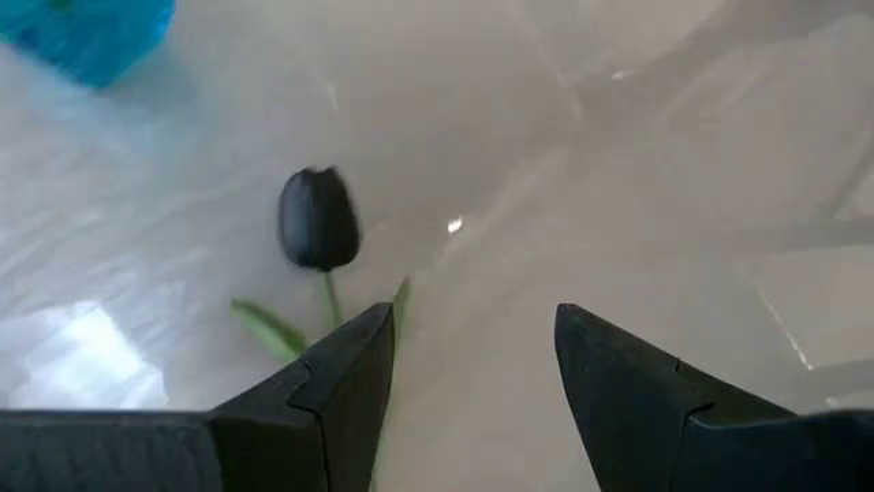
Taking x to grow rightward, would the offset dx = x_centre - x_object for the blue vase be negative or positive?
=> positive
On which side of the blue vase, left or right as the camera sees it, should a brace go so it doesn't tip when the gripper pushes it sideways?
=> left
